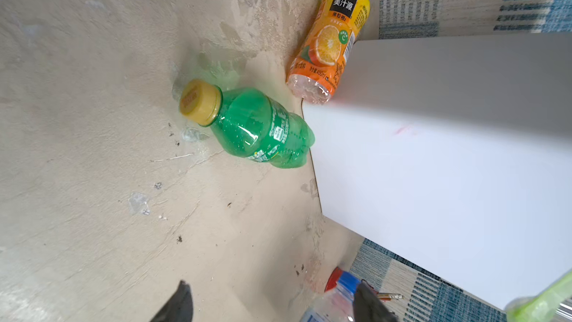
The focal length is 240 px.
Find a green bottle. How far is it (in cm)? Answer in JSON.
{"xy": [258, 131], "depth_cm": 20.8}
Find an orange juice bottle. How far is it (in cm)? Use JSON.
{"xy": [316, 69], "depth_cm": 27.0}
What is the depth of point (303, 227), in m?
0.460
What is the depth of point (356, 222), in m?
0.438
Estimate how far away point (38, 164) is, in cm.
15.0
